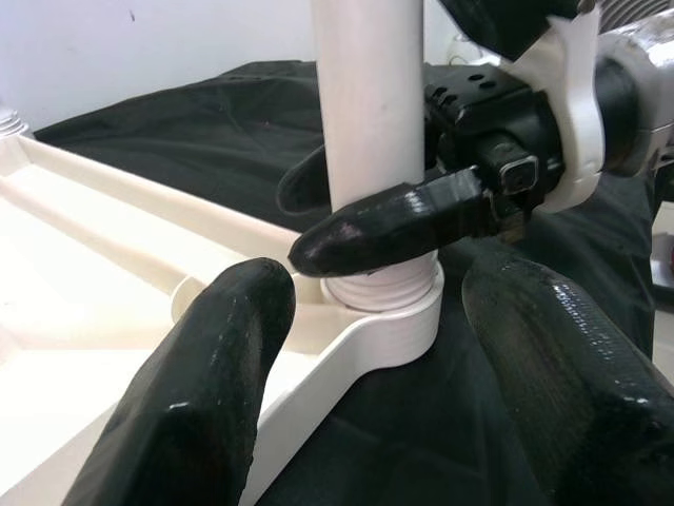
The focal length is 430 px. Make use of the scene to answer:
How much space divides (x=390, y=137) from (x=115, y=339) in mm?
161

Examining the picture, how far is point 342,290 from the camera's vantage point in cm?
17.8

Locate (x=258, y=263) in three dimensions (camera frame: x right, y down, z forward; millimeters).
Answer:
(-18, 3, 94)

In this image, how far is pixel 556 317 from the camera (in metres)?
0.067

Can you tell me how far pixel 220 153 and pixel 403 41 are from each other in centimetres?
27.2

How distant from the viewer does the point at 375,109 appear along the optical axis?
14.2 centimetres

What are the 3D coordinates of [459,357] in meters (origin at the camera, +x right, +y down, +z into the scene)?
(0.050, 0.045, 0.183)

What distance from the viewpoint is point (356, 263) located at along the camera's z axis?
0.477 feet

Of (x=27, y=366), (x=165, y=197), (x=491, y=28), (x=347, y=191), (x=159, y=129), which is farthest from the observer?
(x=159, y=129)

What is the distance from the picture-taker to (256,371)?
0.075m

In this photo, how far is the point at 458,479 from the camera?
0.463 feet

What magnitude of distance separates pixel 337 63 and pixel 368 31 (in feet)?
0.046

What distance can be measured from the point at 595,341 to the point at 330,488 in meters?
0.115

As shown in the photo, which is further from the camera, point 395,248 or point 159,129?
point 159,129

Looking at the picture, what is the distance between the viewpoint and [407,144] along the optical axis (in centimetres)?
15.0

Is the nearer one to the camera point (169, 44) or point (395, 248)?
point (395, 248)

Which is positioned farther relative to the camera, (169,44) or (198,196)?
(169,44)

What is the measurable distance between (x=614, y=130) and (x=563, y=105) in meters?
0.027

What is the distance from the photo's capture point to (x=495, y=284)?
8.4cm

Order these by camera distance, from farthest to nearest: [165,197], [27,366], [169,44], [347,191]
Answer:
[169,44] > [165,197] > [27,366] > [347,191]

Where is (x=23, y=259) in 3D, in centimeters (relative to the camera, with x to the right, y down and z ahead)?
(-19.7, 0.5, 26.3)

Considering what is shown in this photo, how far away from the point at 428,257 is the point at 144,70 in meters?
0.494

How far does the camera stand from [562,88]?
5.35 inches
